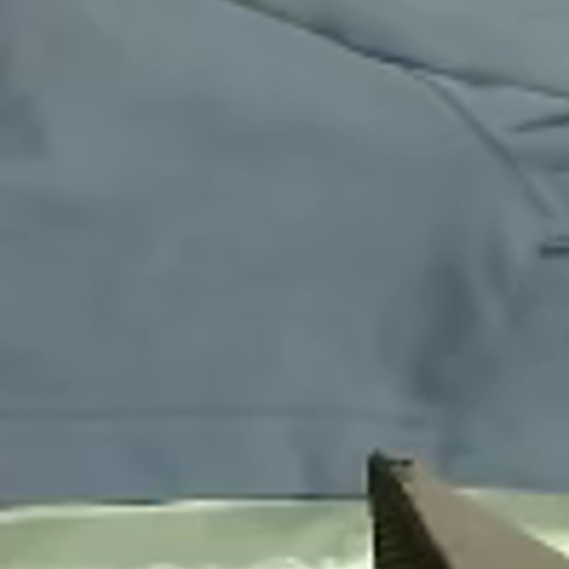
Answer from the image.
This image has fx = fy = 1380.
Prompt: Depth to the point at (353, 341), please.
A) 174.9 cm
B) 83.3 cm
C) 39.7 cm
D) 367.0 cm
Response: C

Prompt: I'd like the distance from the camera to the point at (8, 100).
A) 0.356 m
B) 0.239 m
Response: A

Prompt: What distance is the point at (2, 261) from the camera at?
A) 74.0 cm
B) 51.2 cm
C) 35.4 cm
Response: C

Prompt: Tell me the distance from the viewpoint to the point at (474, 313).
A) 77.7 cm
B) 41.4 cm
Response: B

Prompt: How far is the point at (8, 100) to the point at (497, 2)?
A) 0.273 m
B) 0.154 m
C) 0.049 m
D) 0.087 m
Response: B

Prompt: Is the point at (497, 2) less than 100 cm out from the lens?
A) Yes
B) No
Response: A

